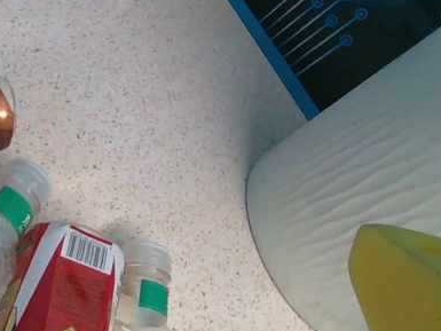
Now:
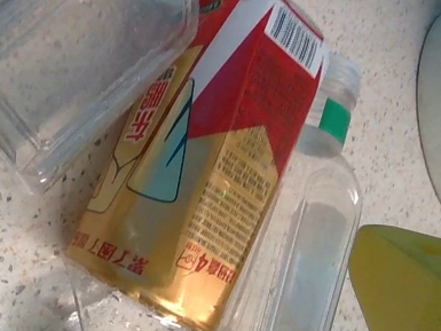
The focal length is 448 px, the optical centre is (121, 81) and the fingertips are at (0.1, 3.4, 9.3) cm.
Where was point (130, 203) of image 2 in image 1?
out of view
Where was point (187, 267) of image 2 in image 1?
out of view
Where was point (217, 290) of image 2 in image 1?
out of view
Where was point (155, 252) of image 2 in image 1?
out of view
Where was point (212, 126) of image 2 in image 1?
out of view
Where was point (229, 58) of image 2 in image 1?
[38, 284]
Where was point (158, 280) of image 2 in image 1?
out of view
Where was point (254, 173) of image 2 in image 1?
out of view
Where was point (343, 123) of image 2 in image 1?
[161, 296]
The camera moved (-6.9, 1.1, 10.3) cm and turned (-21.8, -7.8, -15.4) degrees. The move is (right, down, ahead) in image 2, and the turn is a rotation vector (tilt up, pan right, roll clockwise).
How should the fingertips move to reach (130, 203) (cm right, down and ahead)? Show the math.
In image 1: out of view, so can't triangulate
Estimated depth ≈ 15.8 cm
Right of the camera = (x − centre x) × depth ÷ focal length = (130 − 121) × 15.8 ÷ 448 = 0.3 cm
Down from the camera = (y − centre y) × depth ÷ focal length = (203 − 81) × 15.8 ÷ 448 = 4.3 cm
From the fingertips = (right, down, depth) − fingertips = (0.3, 4.3, 15.8) − (0.1, 3.4, 9.3) = (0.2, 0.9, 6.5) cm
Would the fingertips close on that exact spot? no
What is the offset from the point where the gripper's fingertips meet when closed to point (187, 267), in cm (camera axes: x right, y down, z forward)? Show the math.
In image 1: out of view, so can't triangulate
Estimated depth ≈ 15.0 cm
Right of the camera = (x − centre x) × depth ÷ focal length = (187 − 121) × 15.0 ÷ 448 = 2.2 cm
Down from the camera = (y − centre y) × depth ÷ focal length = (267 − 81) × 15.0 ÷ 448 = 6.2 cm
From the fingertips = (right, down, depth) − fingertips = (2.2, 6.2, 15.0) − (0.1, 3.4, 9.3) = (2.1, 2.8, 5.7) cm
Would the fingertips close on that exact spot? no
